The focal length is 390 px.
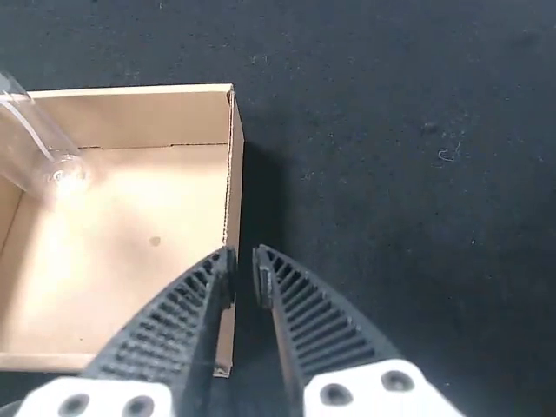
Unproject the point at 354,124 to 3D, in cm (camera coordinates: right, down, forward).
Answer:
(5.4, -5.3, 26.3)

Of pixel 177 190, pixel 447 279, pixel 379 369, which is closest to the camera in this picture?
pixel 379 369

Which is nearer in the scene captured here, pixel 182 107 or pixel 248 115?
pixel 182 107

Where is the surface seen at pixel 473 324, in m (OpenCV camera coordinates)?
(0.101, 0.061, 0.201)

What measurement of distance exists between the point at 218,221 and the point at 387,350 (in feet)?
0.53

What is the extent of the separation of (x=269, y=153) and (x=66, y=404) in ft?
0.66

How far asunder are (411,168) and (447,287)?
0.07 m

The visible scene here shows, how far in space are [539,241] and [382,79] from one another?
142 millimetres

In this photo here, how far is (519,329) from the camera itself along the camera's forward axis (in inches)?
7.76

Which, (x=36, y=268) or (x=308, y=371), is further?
(x=36, y=268)

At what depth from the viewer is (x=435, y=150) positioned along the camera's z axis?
0.811ft

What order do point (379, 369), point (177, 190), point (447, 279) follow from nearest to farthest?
point (379, 369), point (447, 279), point (177, 190)

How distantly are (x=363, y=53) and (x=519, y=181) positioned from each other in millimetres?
137

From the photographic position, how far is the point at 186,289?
0.11 metres

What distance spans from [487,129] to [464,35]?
0.08 metres

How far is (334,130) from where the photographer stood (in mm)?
262

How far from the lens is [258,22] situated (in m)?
0.32

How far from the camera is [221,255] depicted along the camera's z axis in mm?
129

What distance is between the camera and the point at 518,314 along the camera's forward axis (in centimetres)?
20.0

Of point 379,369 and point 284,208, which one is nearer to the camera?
point 379,369

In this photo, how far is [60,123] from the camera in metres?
0.25

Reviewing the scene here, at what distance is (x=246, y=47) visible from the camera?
0.31m

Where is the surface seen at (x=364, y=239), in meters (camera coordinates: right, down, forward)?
(0.053, 0.021, 0.227)
